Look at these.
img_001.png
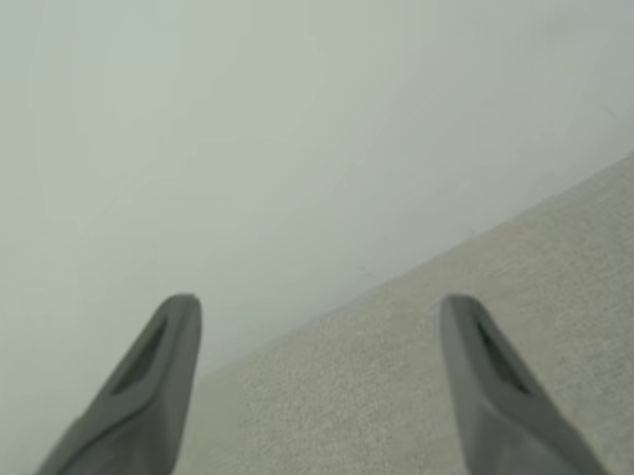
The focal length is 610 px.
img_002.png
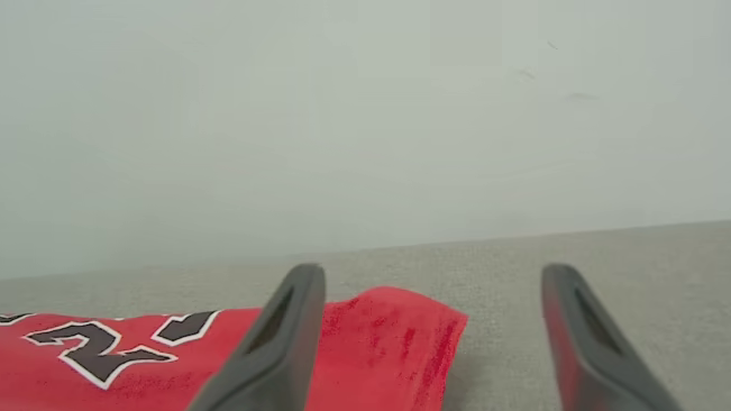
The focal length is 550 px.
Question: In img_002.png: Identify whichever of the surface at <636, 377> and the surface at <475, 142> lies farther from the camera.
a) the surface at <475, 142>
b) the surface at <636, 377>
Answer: a)

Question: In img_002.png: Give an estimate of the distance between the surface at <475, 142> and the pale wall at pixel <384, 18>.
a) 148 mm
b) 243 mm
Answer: a)

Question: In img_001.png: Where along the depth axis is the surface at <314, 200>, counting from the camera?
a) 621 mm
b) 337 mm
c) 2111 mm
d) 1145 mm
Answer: a)

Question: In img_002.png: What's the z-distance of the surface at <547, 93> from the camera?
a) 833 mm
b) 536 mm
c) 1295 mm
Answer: b)

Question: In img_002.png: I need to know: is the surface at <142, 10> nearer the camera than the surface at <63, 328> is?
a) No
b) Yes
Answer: a)

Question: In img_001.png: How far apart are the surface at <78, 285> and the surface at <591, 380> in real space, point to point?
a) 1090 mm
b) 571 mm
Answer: b)

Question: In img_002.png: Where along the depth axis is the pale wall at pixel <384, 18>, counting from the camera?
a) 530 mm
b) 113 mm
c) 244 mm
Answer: a)

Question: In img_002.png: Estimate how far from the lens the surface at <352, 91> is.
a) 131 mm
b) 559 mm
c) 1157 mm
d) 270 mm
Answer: b)

